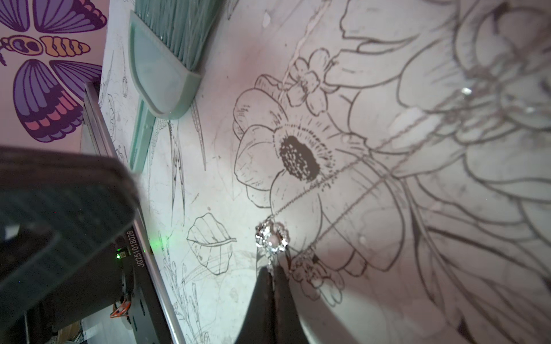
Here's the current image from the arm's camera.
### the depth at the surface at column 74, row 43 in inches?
12.1 inches

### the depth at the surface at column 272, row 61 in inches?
3.7 inches

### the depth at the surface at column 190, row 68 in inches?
5.0 inches

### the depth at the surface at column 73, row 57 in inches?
12.4 inches

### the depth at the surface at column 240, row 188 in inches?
4.5 inches

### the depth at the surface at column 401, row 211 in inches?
2.6 inches

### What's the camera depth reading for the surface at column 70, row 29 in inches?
11.6 inches

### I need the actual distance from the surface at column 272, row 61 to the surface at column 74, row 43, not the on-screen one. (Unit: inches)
15.8 inches

